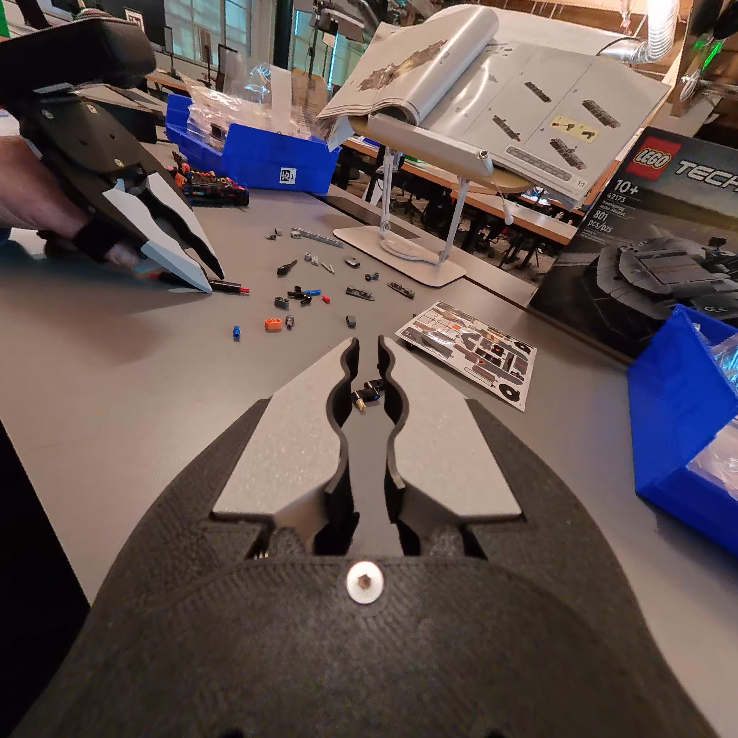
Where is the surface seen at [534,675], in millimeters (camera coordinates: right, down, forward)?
(22, 40, 41)

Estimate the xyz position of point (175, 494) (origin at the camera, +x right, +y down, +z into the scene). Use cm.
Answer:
(-4.2, 2.7, 6.7)

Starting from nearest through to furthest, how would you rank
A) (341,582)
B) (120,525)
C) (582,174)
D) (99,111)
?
(341,582) → (120,525) → (99,111) → (582,174)

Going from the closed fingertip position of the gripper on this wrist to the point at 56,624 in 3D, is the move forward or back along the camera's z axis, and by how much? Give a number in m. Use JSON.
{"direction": "back", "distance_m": 0.031}

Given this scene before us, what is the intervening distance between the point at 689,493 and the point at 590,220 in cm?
40.4

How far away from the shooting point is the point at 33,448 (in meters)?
0.160

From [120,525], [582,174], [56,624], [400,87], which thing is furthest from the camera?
[400,87]

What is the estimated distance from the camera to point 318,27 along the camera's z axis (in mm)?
1869

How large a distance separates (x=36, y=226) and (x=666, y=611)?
0.521m

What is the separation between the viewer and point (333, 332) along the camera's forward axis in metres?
0.318

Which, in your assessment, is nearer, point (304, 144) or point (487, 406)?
point (487, 406)

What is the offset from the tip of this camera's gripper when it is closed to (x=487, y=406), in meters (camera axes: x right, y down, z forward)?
(0.112, 0.050, 0.141)

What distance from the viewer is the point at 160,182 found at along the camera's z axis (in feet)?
0.937

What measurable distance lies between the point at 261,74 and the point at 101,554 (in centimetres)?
71.7

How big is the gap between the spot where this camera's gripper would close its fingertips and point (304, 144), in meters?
0.681

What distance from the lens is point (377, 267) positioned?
49.4cm

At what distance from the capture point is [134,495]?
15.7cm

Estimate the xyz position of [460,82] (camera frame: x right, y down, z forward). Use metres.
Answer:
(0.132, -0.415, 0.448)

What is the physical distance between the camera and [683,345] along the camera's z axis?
317mm

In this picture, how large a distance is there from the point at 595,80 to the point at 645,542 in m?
0.535

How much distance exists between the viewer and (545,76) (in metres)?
0.416

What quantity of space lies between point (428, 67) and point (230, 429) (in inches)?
22.55

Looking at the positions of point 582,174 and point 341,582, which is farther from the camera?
point 582,174

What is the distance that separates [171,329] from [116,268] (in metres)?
0.113

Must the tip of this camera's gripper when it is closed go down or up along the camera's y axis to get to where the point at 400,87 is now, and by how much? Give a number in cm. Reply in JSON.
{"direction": "up", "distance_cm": 38.7}

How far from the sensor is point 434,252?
646 mm

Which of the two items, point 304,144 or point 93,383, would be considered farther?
point 304,144
